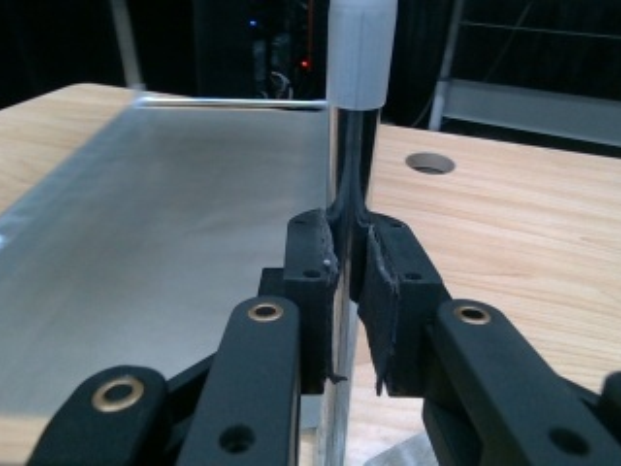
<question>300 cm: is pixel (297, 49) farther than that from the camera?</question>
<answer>No</answer>
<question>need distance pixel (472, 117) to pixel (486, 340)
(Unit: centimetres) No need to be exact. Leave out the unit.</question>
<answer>168</answer>
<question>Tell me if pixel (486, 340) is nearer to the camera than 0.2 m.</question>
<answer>Yes</answer>
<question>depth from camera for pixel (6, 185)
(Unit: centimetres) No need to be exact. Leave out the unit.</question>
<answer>39</answer>
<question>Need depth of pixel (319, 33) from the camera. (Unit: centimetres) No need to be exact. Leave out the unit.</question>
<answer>185</answer>
